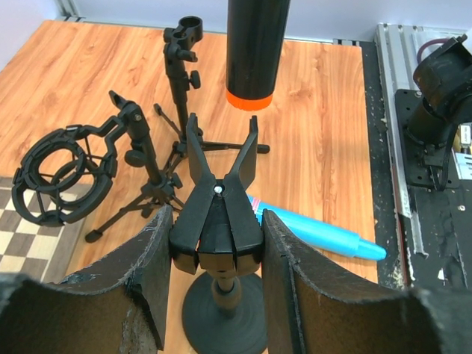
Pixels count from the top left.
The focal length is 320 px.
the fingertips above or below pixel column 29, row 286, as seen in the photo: above
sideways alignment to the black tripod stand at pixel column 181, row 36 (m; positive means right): -0.046
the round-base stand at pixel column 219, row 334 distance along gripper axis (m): 0.008
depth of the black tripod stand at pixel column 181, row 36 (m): 0.371
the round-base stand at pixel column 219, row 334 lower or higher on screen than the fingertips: lower
